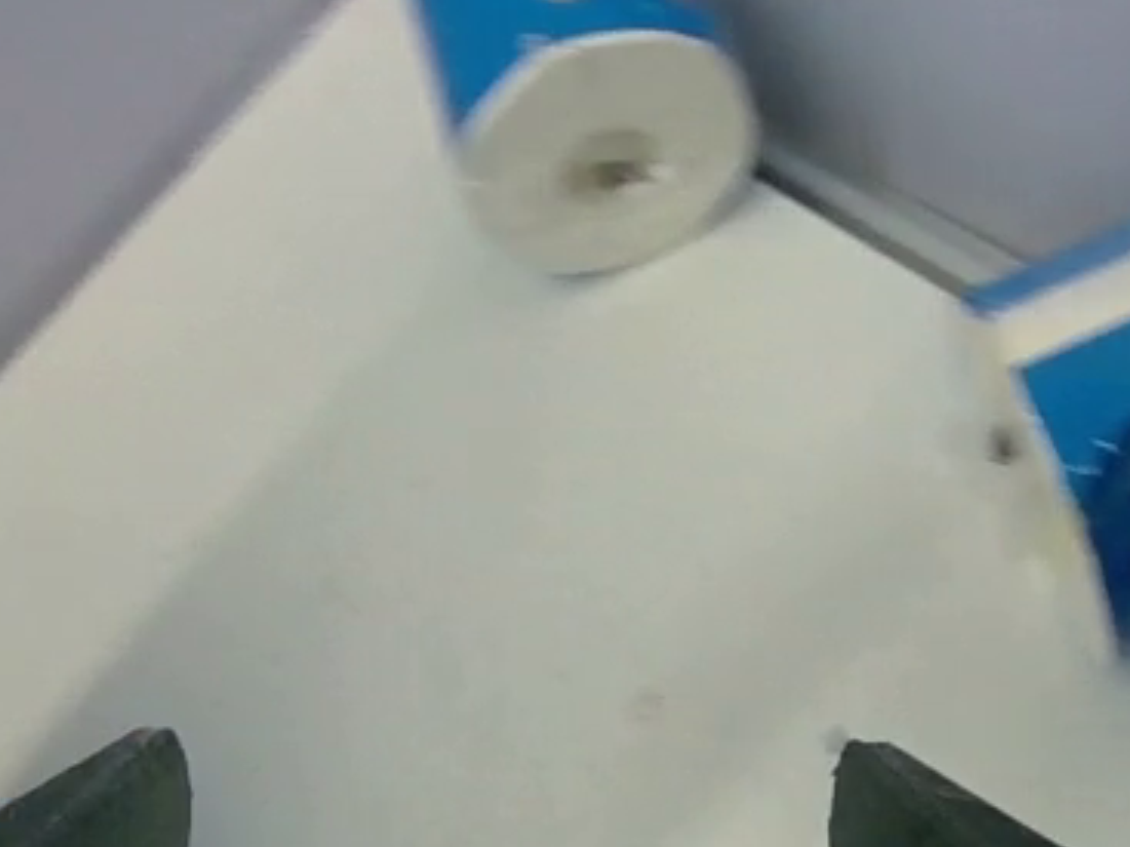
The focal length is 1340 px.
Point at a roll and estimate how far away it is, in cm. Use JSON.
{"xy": [592, 84], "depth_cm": 44.8}
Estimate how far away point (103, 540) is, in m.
0.59
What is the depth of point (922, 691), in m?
0.43
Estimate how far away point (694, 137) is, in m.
0.48
